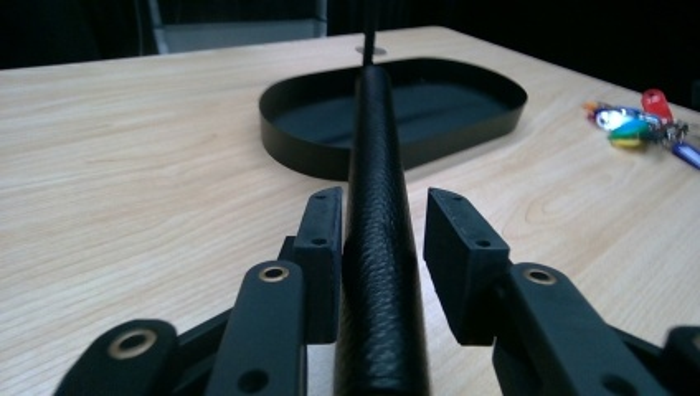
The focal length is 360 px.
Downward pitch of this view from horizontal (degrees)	38 deg
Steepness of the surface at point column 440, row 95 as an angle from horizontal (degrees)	2 deg
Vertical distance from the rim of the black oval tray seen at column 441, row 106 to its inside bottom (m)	0.028 metres
